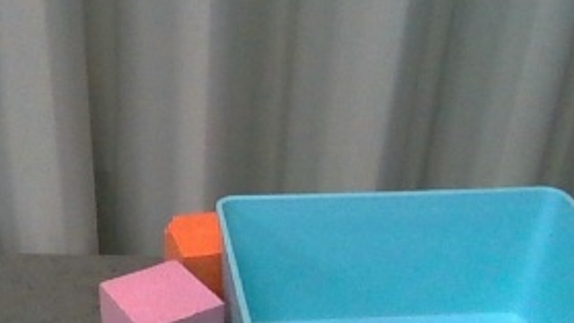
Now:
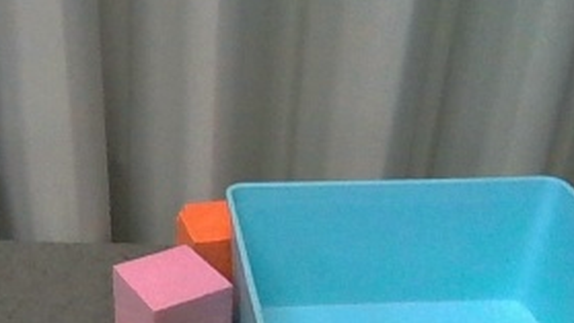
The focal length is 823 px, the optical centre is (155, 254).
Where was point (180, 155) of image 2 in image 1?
[168, 163]
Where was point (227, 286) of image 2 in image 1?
[218, 304]
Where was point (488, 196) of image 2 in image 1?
[486, 206]
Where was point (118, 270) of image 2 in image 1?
[105, 287]
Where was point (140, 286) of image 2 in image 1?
[128, 305]
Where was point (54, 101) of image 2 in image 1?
[37, 110]
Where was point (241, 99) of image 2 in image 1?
[231, 106]
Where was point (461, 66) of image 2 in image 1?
[456, 71]
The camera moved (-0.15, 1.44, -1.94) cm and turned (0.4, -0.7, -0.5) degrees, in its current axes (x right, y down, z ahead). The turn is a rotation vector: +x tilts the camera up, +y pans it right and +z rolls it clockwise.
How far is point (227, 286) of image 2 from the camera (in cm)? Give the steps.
Same point in image 1: (218, 304)
Lens distortion: small
With the camera's turn undone = (218, 304) rotated by (-0.4, 0.7, 0.5) degrees = (228, 310)
Parallax in y = 310 - 286 = 24 px
Pixels from centre = 310 - 254 = 56 px
Depth = (focal length · move down - pixels from centre · move ahead) / parallax = (823 · 1.44 - 56 · (-1.94)) / 24 = (1185.12 - (-108.64)) / 24 = 1293.76 / 24 = 53.9 cm
